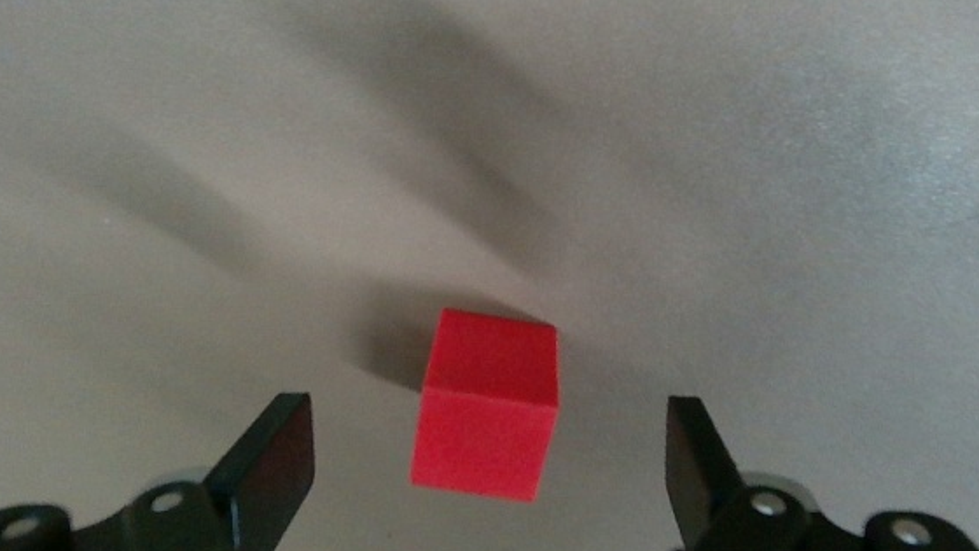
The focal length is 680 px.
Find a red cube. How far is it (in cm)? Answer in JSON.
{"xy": [488, 392], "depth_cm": 16.3}
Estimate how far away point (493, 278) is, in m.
0.185
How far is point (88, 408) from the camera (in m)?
0.209
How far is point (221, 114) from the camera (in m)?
0.167
